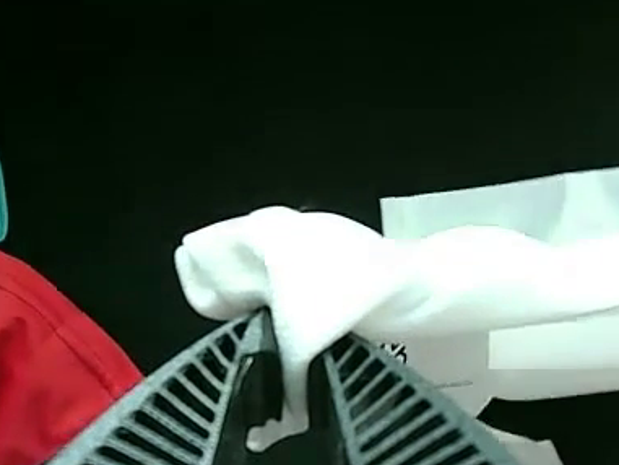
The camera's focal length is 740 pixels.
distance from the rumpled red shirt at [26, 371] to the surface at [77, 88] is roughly 21.4 centimetres
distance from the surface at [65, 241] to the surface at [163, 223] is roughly 5.8 centimetres
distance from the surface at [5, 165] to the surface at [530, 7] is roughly 36.0 centimetres
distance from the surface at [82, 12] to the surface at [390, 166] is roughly 26.7 centimetres
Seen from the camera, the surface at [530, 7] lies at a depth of 49.4 centimetres.
